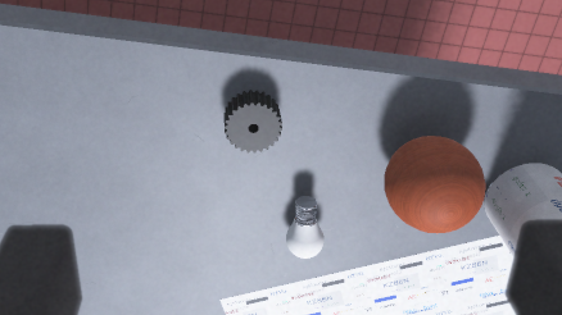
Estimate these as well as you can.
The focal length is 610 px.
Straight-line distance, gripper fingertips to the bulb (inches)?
11.7 in in a straight line.

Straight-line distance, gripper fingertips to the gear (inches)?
10.1 in in a straight line.

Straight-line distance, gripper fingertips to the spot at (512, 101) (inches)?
12.5 in in a straight line.

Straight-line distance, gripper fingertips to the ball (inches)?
10.2 in in a straight line.

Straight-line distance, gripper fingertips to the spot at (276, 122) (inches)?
10.1 in in a straight line.

